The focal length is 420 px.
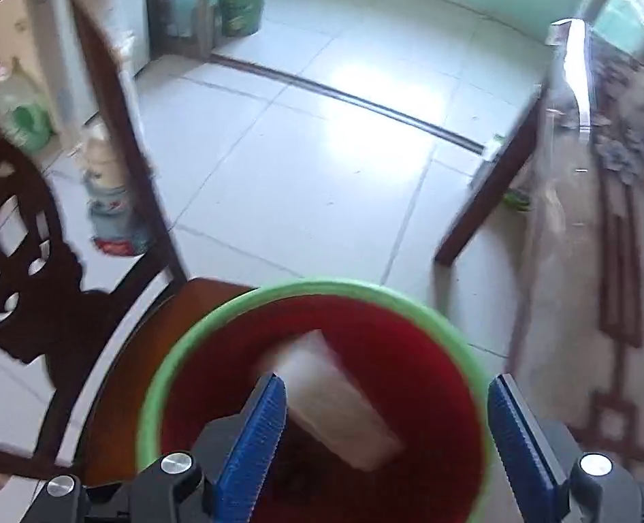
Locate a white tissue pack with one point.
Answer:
[335,405]

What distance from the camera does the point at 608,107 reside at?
0.384 meters

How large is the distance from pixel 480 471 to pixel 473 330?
859 mm

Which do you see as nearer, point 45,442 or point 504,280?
point 45,442

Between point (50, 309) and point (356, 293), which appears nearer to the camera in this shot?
point (356, 293)

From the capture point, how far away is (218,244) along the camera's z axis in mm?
1098

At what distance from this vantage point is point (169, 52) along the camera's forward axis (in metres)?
1.532

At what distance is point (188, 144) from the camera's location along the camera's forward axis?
1275 millimetres

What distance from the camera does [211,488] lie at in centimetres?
7.5

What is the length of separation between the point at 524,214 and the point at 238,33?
4.592 ft

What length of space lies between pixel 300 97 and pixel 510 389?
149.6cm

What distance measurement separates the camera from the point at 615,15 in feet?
2.657

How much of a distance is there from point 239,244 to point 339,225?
0.282 meters

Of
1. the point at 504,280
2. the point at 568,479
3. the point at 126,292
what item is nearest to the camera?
the point at 568,479

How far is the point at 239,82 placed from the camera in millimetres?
1465

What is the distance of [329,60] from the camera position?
5.255 ft

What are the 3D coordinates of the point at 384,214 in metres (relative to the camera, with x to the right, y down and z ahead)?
(0.180, -0.138, 1.205)

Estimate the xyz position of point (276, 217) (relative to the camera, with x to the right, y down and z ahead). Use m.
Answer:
(-0.129, -0.122, 1.159)
